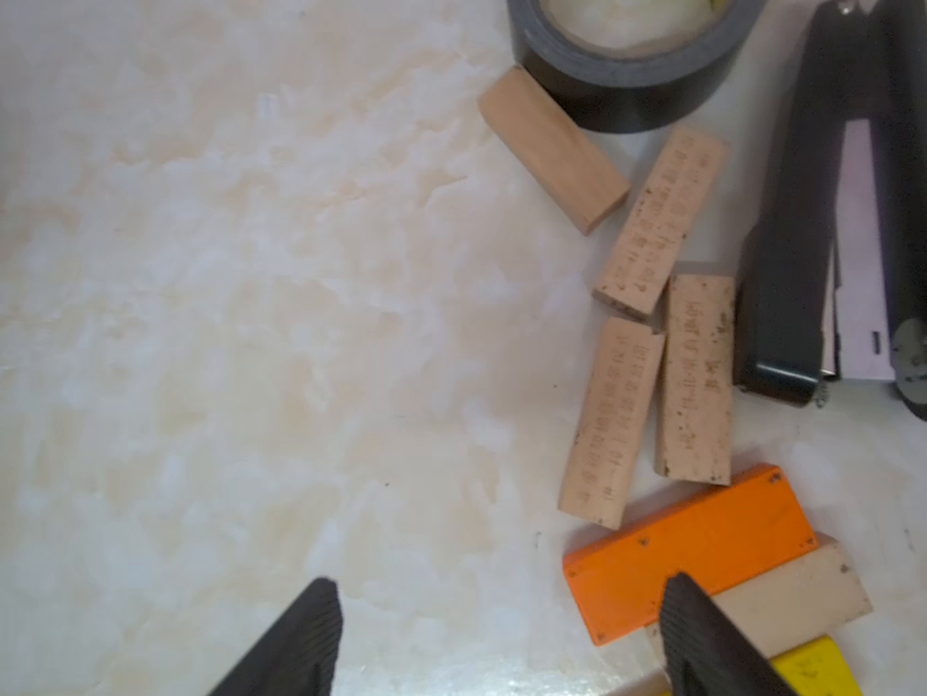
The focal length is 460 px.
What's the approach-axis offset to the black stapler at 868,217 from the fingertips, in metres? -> 0.108 metres from the fingertips.
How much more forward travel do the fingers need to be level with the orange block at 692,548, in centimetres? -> 5.9 centimetres more.
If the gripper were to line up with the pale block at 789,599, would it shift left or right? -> Hmm, right.
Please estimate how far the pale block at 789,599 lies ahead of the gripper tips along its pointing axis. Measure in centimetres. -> Looks like 4.6 centimetres.
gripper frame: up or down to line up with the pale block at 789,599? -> It's down in the gripper's frame.
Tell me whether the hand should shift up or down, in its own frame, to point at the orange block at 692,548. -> It's down in the gripper's frame.
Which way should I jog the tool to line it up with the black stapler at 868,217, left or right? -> It's right for the black stapler at 868,217.
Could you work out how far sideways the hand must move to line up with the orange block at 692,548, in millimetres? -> Estimate: 74 millimetres to the right.
